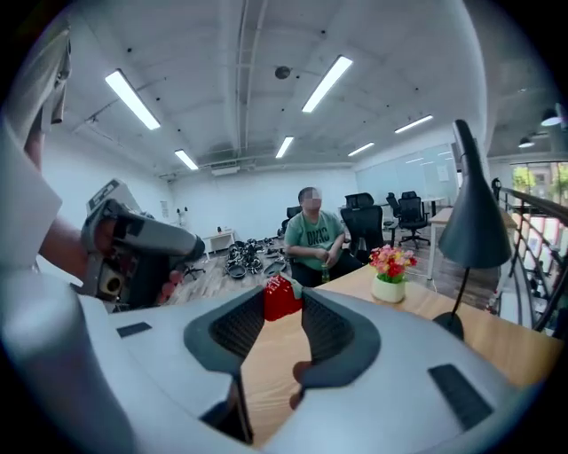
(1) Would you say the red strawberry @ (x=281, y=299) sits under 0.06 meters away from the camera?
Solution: no
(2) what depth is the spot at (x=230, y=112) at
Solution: approximately 2.21 meters
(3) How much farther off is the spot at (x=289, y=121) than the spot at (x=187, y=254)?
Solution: approximately 3.19 meters
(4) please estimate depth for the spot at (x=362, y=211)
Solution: approximately 1.37 meters
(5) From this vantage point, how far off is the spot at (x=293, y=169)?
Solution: approximately 5.52 meters
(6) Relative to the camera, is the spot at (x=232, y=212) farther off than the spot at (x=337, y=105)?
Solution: yes
